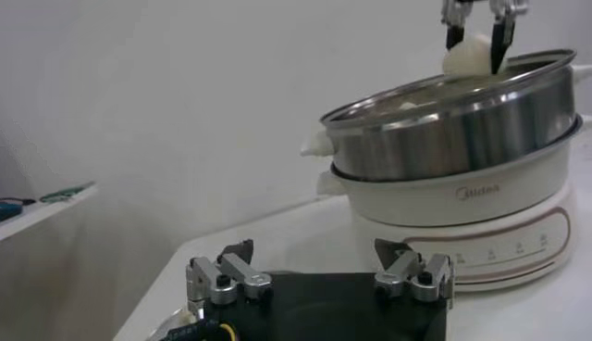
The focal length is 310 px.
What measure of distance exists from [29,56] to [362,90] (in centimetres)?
76.3

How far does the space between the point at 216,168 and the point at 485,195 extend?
23.57 inches

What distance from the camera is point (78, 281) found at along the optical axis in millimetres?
839

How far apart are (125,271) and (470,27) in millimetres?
1045

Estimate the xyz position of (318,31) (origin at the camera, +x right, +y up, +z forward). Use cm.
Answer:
(4.9, 31.4, 66.8)

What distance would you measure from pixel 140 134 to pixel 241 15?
14.44 inches

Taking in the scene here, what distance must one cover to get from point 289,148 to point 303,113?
0.091 metres

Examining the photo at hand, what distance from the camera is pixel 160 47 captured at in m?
0.681

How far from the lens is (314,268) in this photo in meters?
0.483

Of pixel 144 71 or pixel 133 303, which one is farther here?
pixel 133 303

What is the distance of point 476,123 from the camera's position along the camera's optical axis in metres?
0.271

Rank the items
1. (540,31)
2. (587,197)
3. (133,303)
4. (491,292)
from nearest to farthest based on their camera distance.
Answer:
(491,292), (587,197), (540,31), (133,303)

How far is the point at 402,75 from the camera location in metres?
0.691

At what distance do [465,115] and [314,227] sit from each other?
16.00 inches

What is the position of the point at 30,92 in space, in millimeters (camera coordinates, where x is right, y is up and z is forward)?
(-624, 195, 709)

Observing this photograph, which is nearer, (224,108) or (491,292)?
(491,292)

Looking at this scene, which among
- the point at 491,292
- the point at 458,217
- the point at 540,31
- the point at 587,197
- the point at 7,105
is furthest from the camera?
the point at 7,105

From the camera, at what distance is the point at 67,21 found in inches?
26.36

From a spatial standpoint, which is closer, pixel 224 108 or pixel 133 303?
pixel 224 108

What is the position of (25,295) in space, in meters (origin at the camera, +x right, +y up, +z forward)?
(-0.759, -0.334, 0.849)

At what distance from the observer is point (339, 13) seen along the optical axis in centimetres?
65.8

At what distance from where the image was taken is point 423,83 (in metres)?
0.521

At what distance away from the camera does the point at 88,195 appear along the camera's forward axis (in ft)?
2.006
